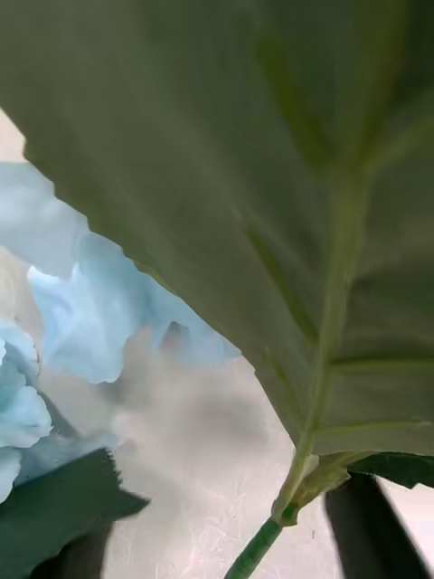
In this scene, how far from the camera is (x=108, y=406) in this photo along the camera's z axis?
12.3 centimetres

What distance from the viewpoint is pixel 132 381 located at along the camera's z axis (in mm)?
123

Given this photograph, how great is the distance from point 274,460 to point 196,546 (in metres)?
0.04

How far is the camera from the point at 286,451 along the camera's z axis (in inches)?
4.98

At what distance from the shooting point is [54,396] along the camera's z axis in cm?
12.2

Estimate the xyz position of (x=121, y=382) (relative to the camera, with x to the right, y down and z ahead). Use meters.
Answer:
(-0.031, 0.032, 0.123)

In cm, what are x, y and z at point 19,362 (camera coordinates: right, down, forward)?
(-6.6, 2.4, 12.1)

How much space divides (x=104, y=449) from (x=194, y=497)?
37 millimetres

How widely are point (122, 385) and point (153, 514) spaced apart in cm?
4.9

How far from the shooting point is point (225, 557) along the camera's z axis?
0.424 ft

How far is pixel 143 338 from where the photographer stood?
0.12 metres

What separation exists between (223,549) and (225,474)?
0.03 m

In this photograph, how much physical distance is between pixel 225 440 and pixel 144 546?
50 mm

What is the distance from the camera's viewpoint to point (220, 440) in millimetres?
125

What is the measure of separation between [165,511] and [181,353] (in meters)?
0.06

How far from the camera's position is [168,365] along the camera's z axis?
0.402 feet

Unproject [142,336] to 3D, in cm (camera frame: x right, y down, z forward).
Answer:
(-2.4, 1.6, 12.2)

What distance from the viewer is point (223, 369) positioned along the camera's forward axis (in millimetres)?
123
